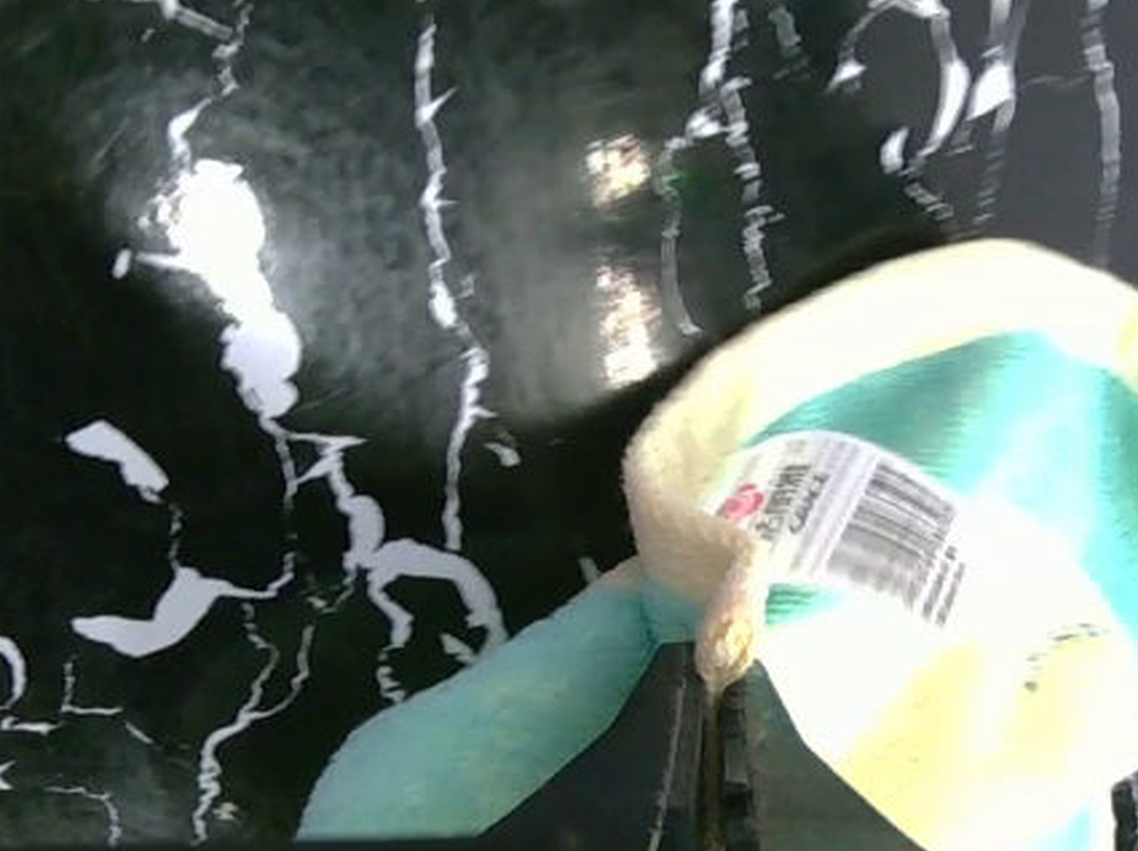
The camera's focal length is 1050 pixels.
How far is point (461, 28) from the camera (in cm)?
12.4
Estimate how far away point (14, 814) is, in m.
0.125
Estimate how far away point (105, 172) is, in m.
0.107
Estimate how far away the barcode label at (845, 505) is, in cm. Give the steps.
True size ≈ 2.6 cm
Endpoints: (823, 584), (864, 442)
Apparent size = √((864 − 823)² + (584 − 442)²) = 148 px
Depth = focal length × true size ÷ apparent size = 1050 × 2.6 ÷ 148 = 18.4 cm
